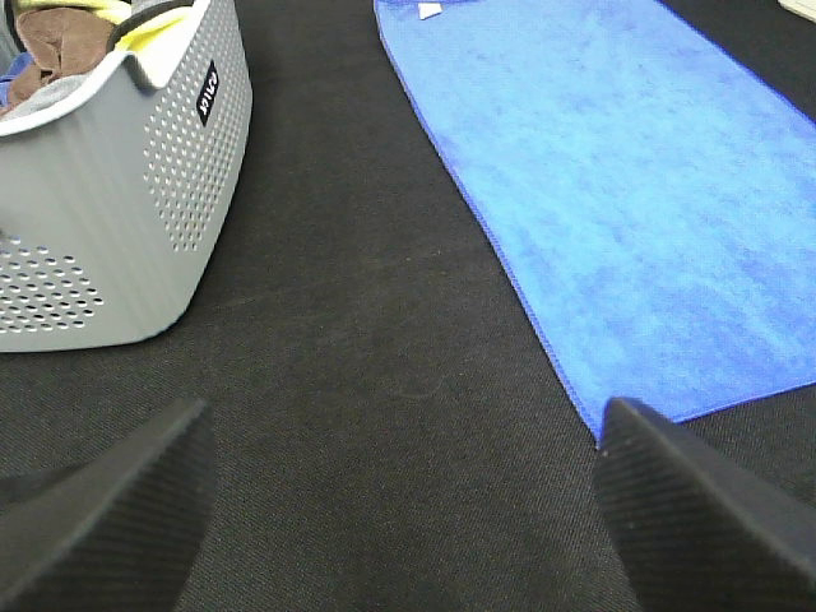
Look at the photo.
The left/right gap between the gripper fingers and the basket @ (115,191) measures 156 mm left.
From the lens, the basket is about 348 mm away.
